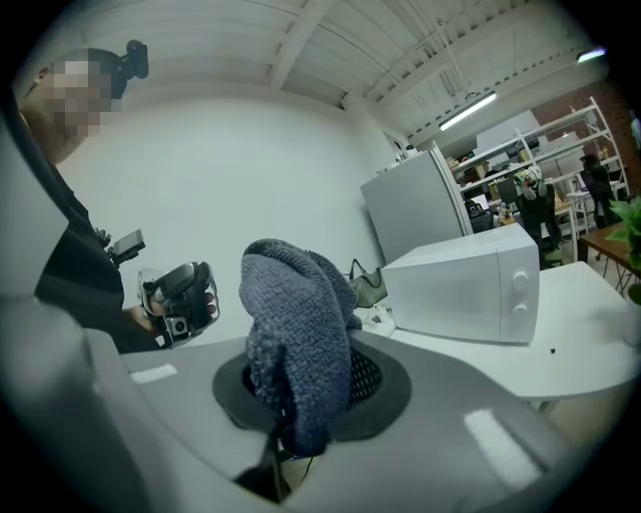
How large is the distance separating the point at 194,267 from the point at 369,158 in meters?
1.765

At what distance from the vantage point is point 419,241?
818 mm

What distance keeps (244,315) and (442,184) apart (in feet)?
3.937

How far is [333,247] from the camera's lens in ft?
3.041

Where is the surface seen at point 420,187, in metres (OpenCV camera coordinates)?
(0.588, -0.385, 0.748)

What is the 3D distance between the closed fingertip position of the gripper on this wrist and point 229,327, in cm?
65.6

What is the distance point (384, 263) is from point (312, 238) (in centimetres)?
65.0

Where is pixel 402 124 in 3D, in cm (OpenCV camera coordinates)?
(155.9, -243.0, 212.3)

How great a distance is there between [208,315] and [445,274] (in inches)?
21.41

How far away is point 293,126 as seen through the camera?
97.7 centimetres

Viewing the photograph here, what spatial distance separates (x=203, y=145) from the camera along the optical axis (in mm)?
618

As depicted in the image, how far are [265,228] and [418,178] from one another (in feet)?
2.962

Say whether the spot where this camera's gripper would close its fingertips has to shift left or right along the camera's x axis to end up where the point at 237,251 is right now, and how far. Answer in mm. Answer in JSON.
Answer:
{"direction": "left", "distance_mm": 367}

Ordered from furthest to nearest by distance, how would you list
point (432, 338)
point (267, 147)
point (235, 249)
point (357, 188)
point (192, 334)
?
point (357, 188)
point (267, 147)
point (235, 249)
point (432, 338)
point (192, 334)

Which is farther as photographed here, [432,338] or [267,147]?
[267,147]

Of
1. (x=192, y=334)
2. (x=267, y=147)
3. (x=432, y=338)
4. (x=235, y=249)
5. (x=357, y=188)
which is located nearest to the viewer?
(x=192, y=334)

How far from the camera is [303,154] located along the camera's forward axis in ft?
3.159

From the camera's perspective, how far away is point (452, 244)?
444mm

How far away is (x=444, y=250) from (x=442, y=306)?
0.184m

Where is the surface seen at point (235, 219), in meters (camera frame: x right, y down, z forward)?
(-0.399, -0.162, 0.665)

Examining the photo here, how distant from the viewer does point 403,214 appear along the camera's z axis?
848mm

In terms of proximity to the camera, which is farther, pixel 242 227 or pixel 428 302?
pixel 242 227

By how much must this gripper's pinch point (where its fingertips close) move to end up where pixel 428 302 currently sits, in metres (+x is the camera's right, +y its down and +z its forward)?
(0.342, 0.096, 0.290)

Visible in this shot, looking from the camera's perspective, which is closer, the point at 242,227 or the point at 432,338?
the point at 432,338

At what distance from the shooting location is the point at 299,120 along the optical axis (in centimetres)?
102.8

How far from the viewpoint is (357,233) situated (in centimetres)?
106.1

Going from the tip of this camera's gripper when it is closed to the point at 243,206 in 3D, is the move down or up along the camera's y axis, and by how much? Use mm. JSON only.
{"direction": "up", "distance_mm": 288}
